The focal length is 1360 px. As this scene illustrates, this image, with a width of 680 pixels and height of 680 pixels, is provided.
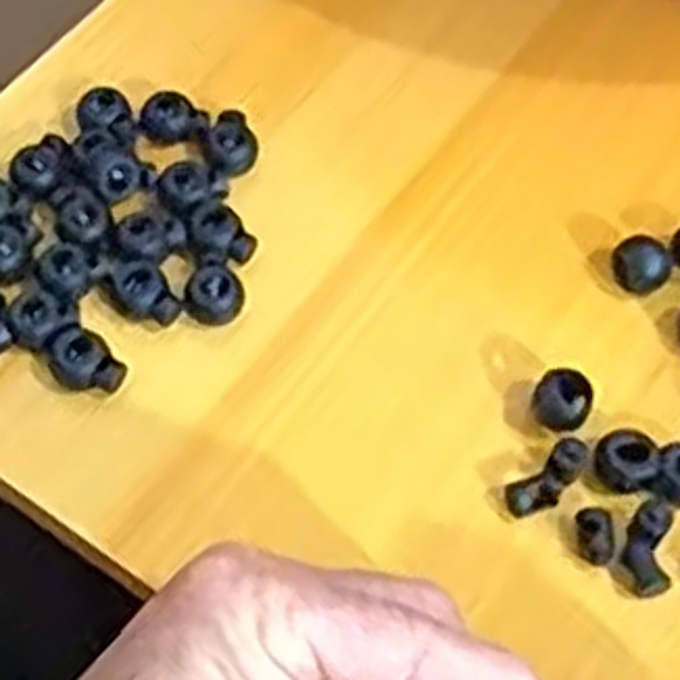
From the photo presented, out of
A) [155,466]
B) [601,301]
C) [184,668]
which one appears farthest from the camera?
[601,301]

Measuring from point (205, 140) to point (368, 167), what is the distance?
5.3 cm

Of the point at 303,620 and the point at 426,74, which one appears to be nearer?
the point at 303,620

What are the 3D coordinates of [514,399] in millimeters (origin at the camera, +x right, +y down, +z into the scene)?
(50, 17, 400)

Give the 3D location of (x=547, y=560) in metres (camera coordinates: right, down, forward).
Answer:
(0.055, 0.059, 0.373)

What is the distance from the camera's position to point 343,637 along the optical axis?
29.0cm

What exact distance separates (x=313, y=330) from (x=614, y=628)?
118mm

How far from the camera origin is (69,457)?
0.378m

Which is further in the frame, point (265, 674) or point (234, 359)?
point (234, 359)

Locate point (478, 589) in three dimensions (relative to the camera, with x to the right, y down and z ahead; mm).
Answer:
(36, 66, 369)

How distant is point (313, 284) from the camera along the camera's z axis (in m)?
0.415

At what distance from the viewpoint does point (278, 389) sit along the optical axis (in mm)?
394

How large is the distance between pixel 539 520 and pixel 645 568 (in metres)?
0.030

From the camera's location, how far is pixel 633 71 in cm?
47.3

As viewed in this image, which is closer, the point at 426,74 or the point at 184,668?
the point at 184,668

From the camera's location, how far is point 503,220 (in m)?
0.435

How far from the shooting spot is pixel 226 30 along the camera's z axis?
1.529ft

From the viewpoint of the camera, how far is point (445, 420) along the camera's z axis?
1.299 feet

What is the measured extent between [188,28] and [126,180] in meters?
0.078

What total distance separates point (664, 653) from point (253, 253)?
162 millimetres

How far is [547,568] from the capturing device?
372 millimetres

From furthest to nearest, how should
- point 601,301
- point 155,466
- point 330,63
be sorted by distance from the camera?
point 330,63
point 601,301
point 155,466

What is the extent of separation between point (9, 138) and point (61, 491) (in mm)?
125
